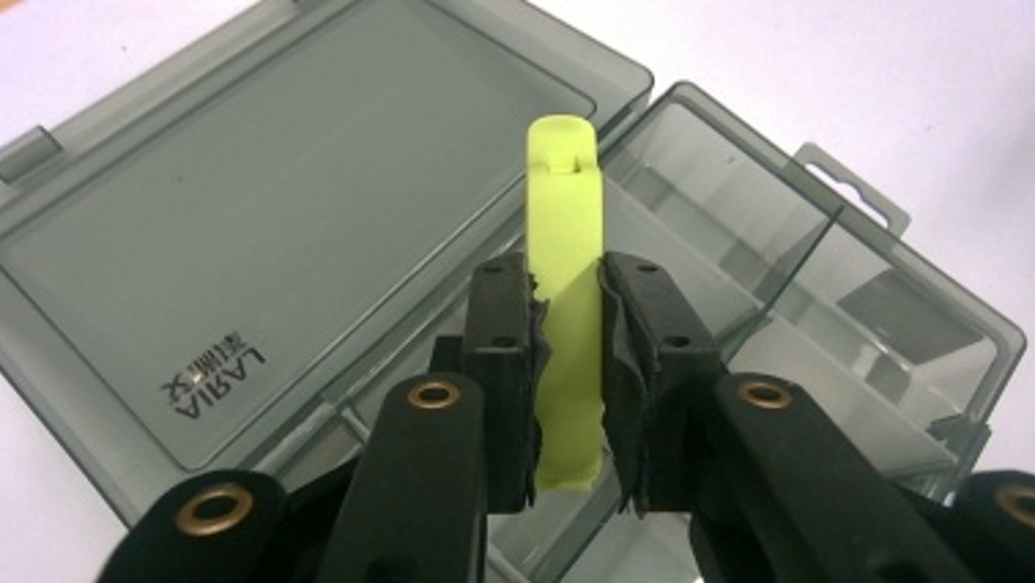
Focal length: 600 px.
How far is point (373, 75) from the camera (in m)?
0.223
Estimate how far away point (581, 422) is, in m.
0.094
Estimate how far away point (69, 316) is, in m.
0.177
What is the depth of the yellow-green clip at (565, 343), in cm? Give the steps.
Actual size ≈ 6.3 cm
Endpoints: (565, 116), (565, 488)
Apparent size = 488 − 116 = 372 px
Distance = focal length × actual size / apparent size = 600 × 6.3 / 372 = 10.2 cm
